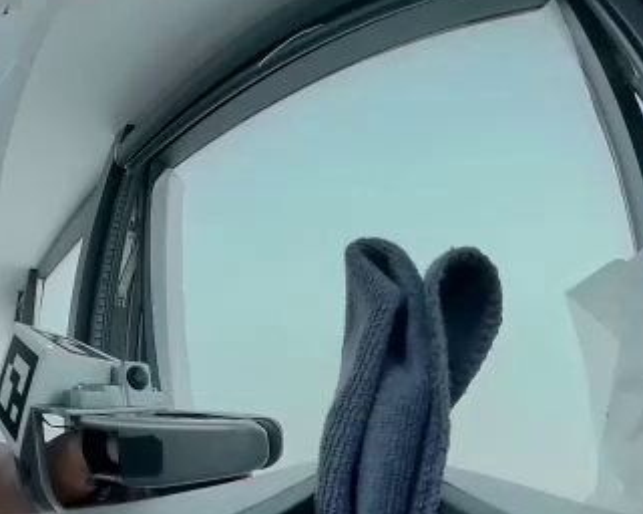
- When you look at this photo, can you tell me which of the two, the cloth at (x=396, y=434) or point (x=288, y=251), is positioned farther away from the camera that took it?
- Point (x=288, y=251).
- Which one is deeper in the image, point (x=410, y=400) or point (x=601, y=77)?
- Point (x=601, y=77).
- Ranking point (x=517, y=125) and point (x=410, y=416) by distance from the camera, which comes out farther?
- Point (x=517, y=125).
- the depth at point (x=623, y=326)? (in centimetres) Roughly is fine.
- Approximately 17 cm.
- Estimate how far from the lens point (x=316, y=119) is. (in centimetres) Roughly is fine.
- Approximately 46 cm.
- How distant is the cloth at (x=396, y=434) from point (x=601, y=77)? (in centimetres) Roughly is fine.
- Approximately 38 cm.
- What is the true 3D distance from point (x=623, y=326) to point (x=410, y=416)? (in centimetres) Roughly is fine.
- Approximately 25 cm.
- How far is point (x=288, y=251) to point (x=410, y=400)? (in centimetres) Roughly is fine.
- Approximately 38 cm.
